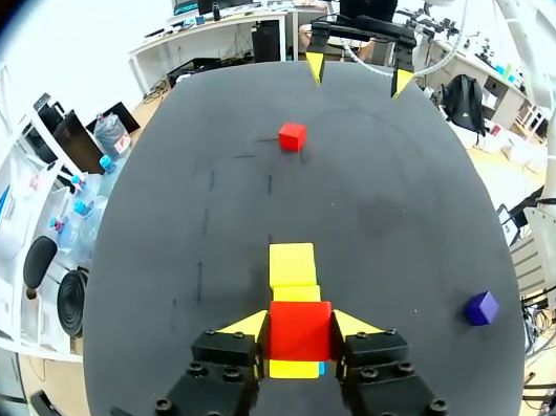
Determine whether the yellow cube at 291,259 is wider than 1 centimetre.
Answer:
yes
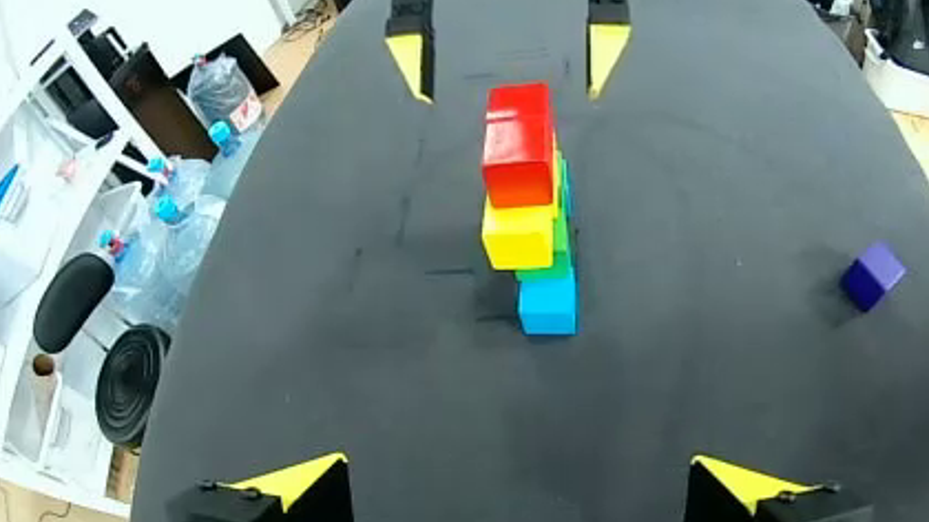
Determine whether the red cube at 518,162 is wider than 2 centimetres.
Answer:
yes
